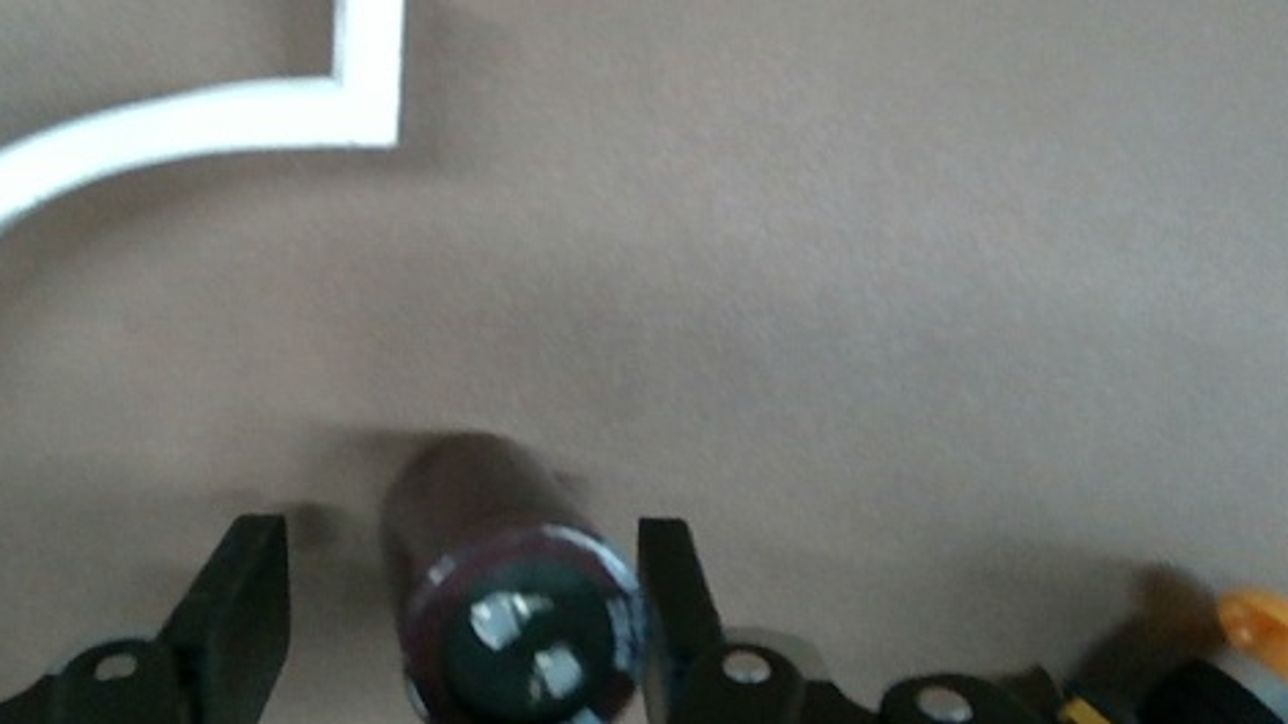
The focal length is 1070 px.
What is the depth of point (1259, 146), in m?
0.193
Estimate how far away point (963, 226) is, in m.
0.181
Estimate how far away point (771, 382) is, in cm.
17.5
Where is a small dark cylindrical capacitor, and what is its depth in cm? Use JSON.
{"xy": [522, 607], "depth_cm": 12.2}
